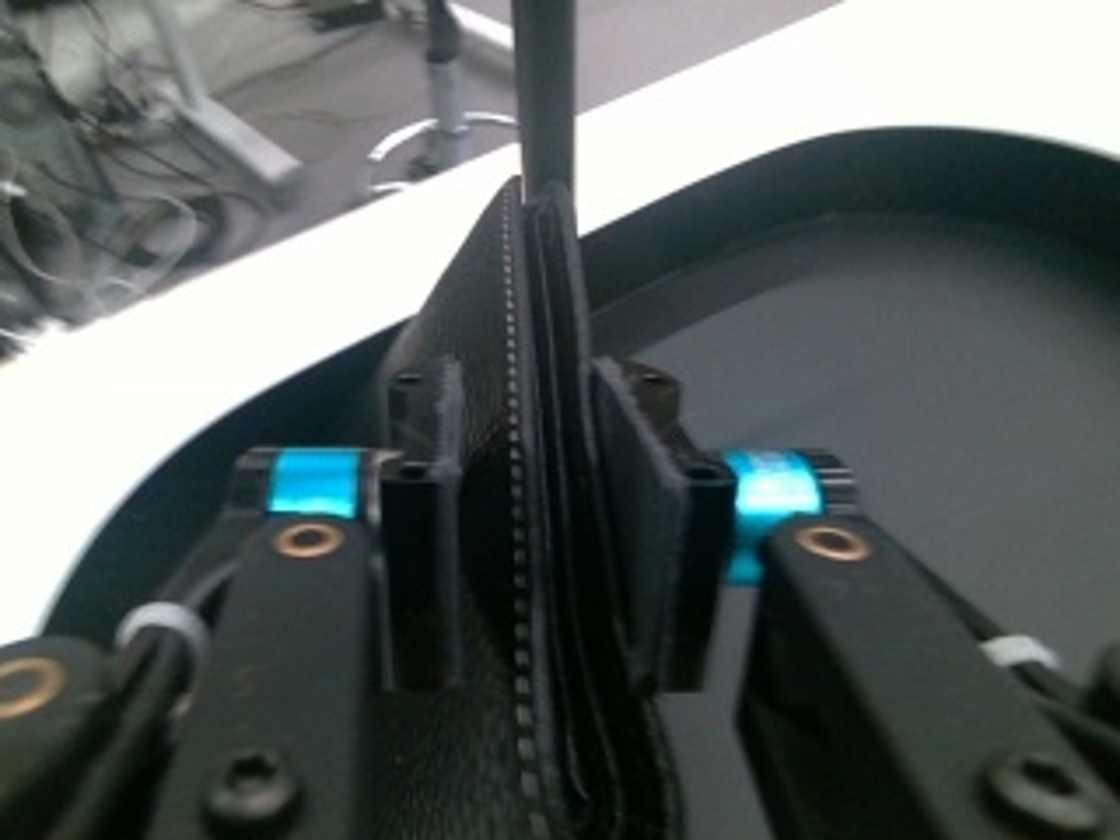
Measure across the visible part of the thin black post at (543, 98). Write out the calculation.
Real size ≈ 1.0 cm
Edges: (519, 98), (575, 98)
Size in the image = 575 − 519 = 56 px
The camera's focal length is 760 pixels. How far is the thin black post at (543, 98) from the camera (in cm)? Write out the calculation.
Depth = focal length × real size / size in the image = 760 × 1.0 / 56 = 13.6 cm
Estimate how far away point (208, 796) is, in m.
0.05
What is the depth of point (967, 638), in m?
0.06
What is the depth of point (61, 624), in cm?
15.4
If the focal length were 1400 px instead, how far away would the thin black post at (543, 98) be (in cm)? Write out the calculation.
Depth = focal length × real size / size in the image = 1400 × 1.0 / 56 = 25.0 cm
